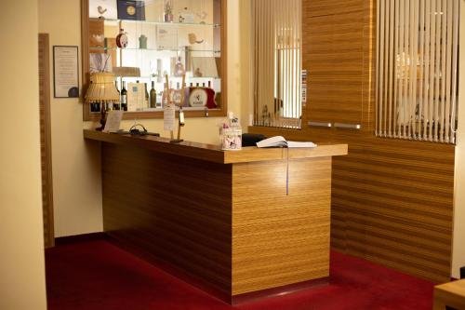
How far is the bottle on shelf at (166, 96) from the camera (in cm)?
721.9
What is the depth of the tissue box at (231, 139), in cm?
476.6
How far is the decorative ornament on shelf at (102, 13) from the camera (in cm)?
680.5
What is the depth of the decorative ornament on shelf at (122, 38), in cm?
688.7
